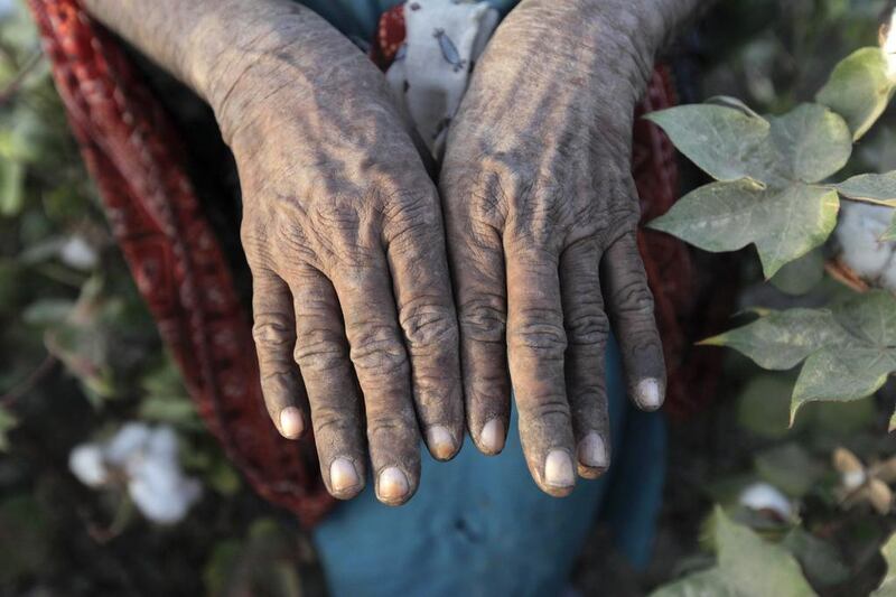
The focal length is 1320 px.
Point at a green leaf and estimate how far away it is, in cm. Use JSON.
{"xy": [759, 141], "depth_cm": 50.9}
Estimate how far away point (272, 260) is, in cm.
52.5
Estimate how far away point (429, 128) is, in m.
0.584
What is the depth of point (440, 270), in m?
0.501
